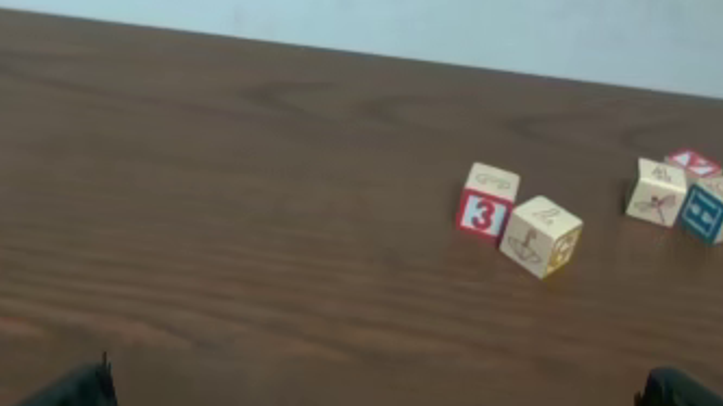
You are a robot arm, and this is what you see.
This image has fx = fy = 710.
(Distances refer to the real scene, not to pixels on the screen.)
how far away is point [20, 155] from point [448, 346]
Round it. The distance is about 27 centimetres.
Point [20, 11] is how far from point [719, 1]? Round it. Around 57 centimetres, point to point.
Which sits further from the lens, point [448, 346] or point [1, 400]? My answer is point [448, 346].
Checking: how far is point [719, 1] from my camera right now? Round it. 57 centimetres, roughly.
